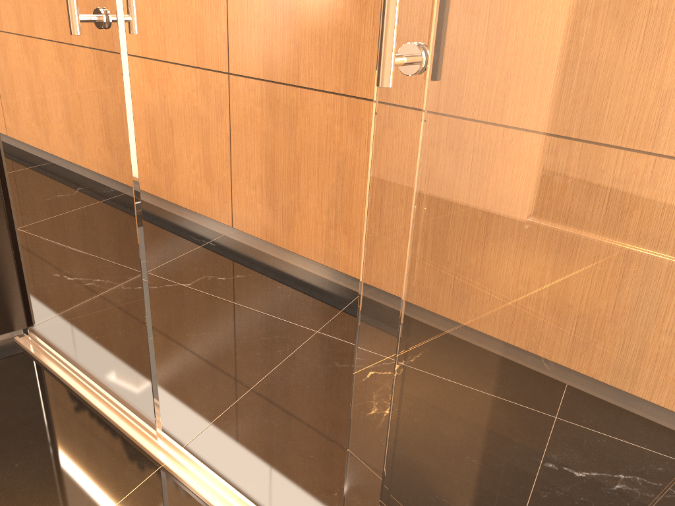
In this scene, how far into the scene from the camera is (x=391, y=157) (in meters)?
0.96

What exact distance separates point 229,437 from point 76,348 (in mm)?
643

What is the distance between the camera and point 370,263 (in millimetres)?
1053

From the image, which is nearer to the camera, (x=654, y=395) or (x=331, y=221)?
(x=654, y=395)

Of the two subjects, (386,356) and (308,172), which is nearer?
(386,356)

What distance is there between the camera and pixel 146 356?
172 centimetres

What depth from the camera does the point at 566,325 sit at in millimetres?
811

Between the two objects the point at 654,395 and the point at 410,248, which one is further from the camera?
the point at 410,248

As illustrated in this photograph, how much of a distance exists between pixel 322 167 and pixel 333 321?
27.8 inches

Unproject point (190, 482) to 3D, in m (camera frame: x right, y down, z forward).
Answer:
(-0.43, 0.66, 1.69)

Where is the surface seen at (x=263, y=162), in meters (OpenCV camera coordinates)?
(-0.37, -0.46, 2.95)

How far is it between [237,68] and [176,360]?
146 centimetres

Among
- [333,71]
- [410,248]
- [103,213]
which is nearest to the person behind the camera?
[410,248]

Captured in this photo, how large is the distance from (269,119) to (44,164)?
1.24 m

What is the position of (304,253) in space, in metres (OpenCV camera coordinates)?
(-0.16, 0.00, 2.94)

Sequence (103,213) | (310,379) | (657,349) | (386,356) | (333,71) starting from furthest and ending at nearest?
(333,71)
(310,379)
(103,213)
(386,356)
(657,349)

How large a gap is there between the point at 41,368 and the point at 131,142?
1.17m

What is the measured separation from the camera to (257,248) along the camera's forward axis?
10.7ft

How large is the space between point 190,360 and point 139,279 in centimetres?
74

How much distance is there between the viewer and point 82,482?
66.8 inches

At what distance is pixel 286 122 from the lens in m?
2.77

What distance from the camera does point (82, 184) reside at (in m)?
1.67

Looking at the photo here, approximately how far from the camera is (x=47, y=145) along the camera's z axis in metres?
1.75
